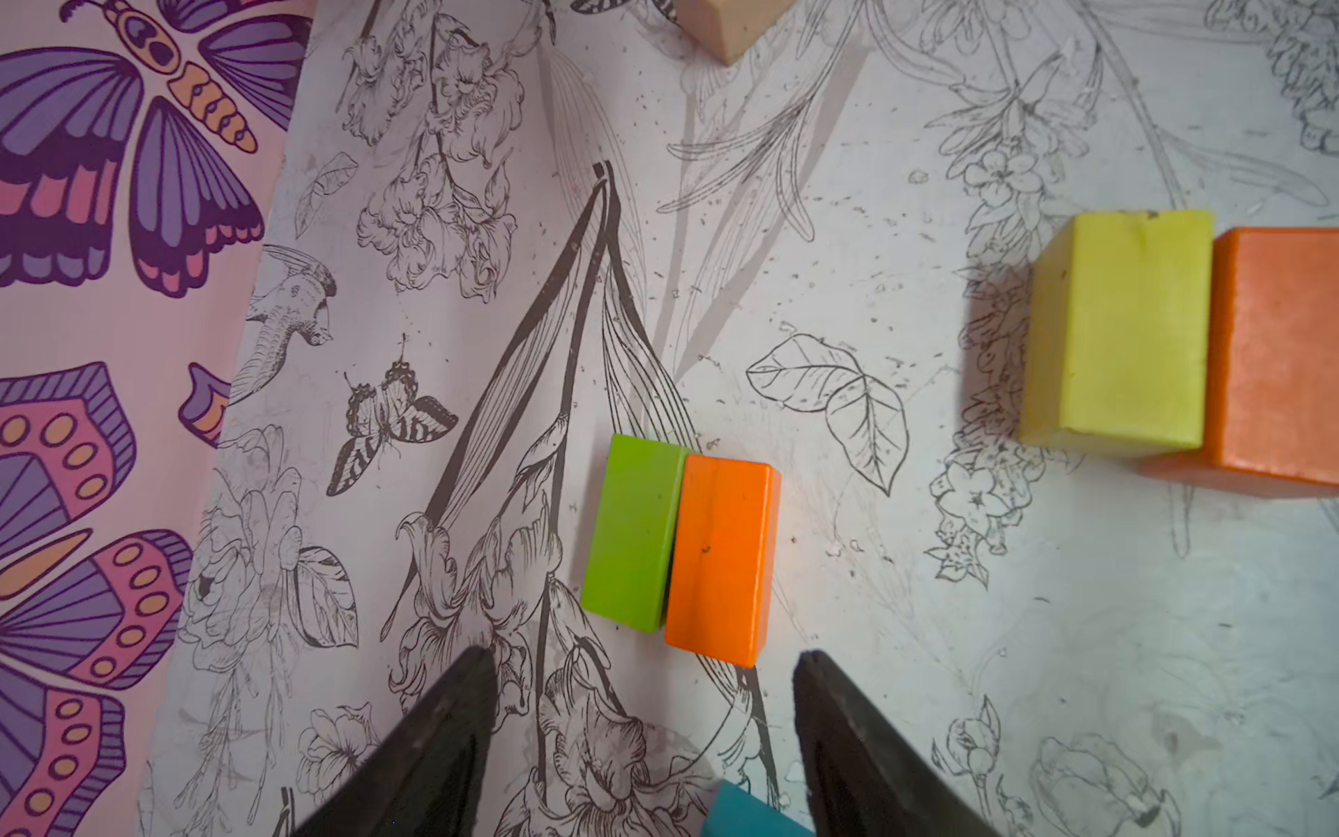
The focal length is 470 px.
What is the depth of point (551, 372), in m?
0.23
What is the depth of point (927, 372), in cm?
16.7
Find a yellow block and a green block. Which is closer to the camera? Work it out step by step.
Yellow block: pixel (1118, 333), depth ≈ 12.5 cm
Green block: pixel (644, 472), depth ≈ 17.0 cm
Compare the depths: 12.5 < 17.0
Answer: yellow block
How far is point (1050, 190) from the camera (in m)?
0.16
